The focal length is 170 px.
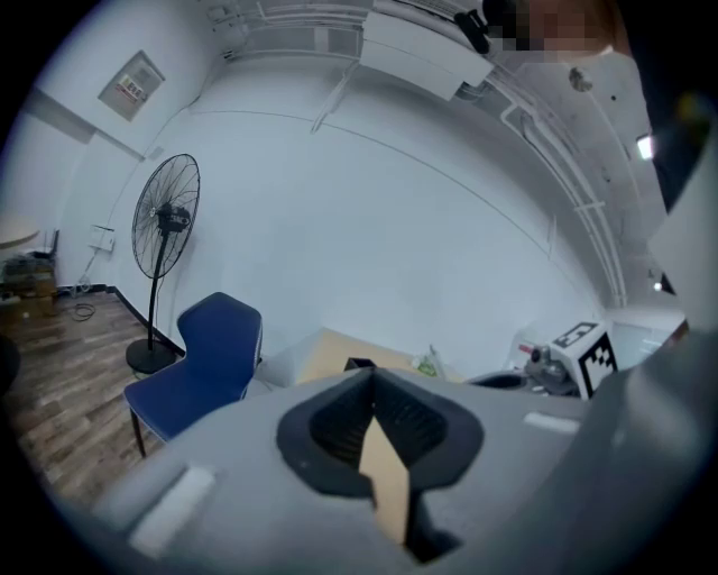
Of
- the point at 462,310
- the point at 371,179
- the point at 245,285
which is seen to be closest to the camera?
the point at 245,285

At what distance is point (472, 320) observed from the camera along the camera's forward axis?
1.22 metres

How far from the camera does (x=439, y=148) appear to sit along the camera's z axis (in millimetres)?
1163

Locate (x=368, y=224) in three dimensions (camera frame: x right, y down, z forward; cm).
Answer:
(1.3, -39.6, 108.5)

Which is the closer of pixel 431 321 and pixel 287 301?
pixel 287 301

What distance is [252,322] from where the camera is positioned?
2.112ft

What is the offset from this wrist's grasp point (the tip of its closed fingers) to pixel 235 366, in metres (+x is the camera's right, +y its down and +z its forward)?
(-0.552, 0.291, 0.441)

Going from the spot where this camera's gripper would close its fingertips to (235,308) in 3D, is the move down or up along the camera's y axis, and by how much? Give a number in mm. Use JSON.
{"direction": "down", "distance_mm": 60}

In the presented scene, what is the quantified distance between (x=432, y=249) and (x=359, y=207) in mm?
592

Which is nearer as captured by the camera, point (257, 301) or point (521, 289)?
point (257, 301)

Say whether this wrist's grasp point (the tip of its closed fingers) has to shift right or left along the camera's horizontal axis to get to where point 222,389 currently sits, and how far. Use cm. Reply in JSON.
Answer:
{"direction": "left", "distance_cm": 64.0}

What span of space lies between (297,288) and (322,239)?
0.35m

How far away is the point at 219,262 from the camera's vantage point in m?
0.94

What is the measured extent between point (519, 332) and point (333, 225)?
1936mm

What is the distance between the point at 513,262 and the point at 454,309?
81.8 cm

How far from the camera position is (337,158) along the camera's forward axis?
104.4 cm

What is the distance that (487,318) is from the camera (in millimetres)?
1244

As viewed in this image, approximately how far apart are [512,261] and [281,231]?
194.5cm

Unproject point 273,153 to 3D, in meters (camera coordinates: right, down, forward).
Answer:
(-0.693, -0.968, 0.972)

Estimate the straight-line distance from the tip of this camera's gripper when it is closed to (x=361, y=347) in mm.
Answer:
901

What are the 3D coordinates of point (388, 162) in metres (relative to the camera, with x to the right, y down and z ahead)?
(0.166, -0.909, 1.098)

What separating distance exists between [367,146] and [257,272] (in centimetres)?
120.9

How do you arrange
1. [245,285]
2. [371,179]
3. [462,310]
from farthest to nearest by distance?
[462,310] > [371,179] > [245,285]

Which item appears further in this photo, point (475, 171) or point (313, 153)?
point (475, 171)

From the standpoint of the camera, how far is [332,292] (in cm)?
106.2

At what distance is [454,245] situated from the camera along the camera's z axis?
46.52 inches

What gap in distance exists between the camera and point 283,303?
1018mm
